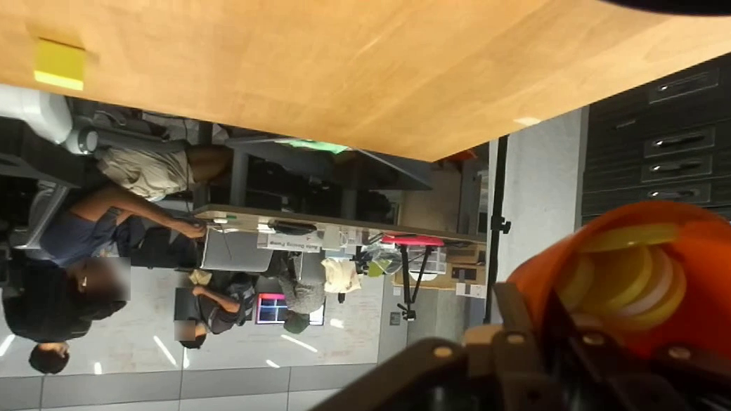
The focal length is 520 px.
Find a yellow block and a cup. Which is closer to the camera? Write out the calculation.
Yellow block: at (60, 63), depth ≈ 44.5 cm
Cup: at (728, 309), depth ≈ 17.9 cm
Comparison: 17.9 < 44.5
Closer: cup
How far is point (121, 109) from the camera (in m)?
2.226
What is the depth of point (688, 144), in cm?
148.3
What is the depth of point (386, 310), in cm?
566.8
